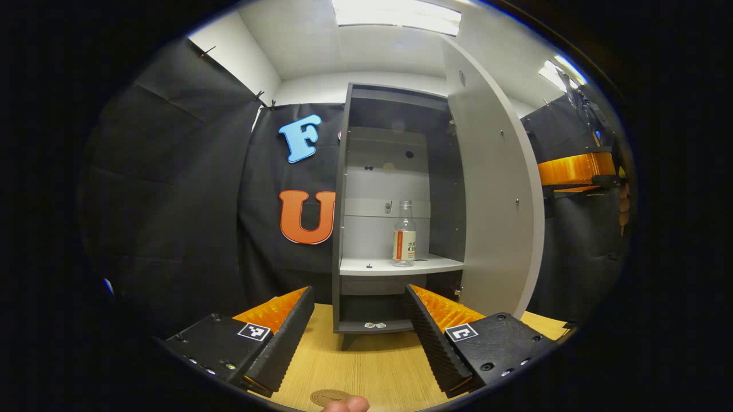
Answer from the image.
Query: I'd like the distance from the camera to the lone grey cabinet at pixel (x=395, y=189). Use a full sentence.
Result: Relative to the camera, the lone grey cabinet at pixel (x=395, y=189) sits at a depth of 702 millimeters.
Query: In this picture, how far from the camera is point (x=351, y=273)? Tell me briefly.
Result: Point (x=351, y=273) sits 391 millimeters from the camera.
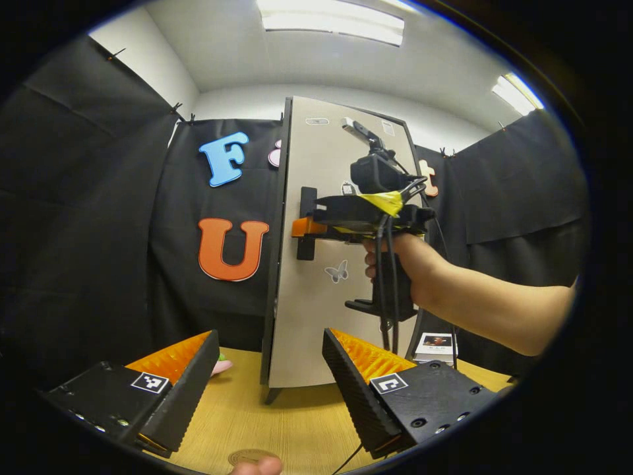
Query: I'd like the distance from the camera to point (x=440, y=324). Use a full sentence.
Result: Relative to the camera, point (x=440, y=324) sits at a depth of 911 millimeters.
Query: In this picture, how far from the camera is point (x=440, y=208)? Tell me briefly.
Result: Point (x=440, y=208) sits 1087 millimeters from the camera.
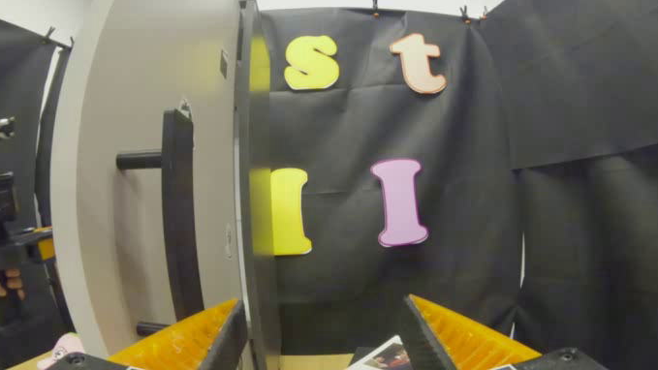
Query: I'd like the distance from the camera to point (x=390, y=170). Use a full sentence.
Result: Relative to the camera, point (x=390, y=170) sits at a depth of 940 millimeters.
Query: In this picture, how far from the camera is point (x=253, y=120)? Tell me briefly.
Result: Point (x=253, y=120) sits 493 millimeters from the camera.
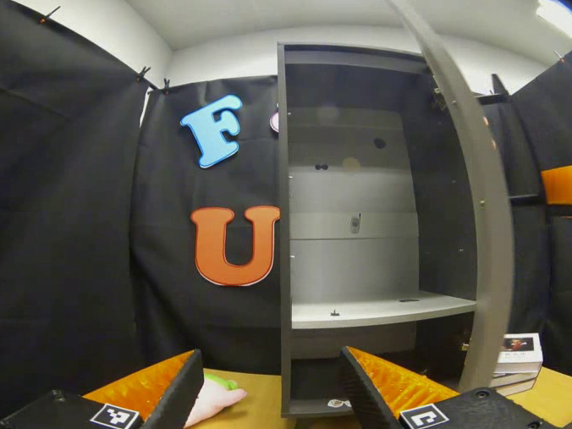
Query: I'd like the distance from the camera to the door at pixel (x=486, y=206). Use a full sentence.
Result: Relative to the camera, the door at pixel (x=486, y=206) sits at a depth of 368 millimeters.
Query: In this picture, how far from the camera is point (x=181, y=284)? Tell me briefly.
Result: Point (x=181, y=284) sits 859 millimeters from the camera.
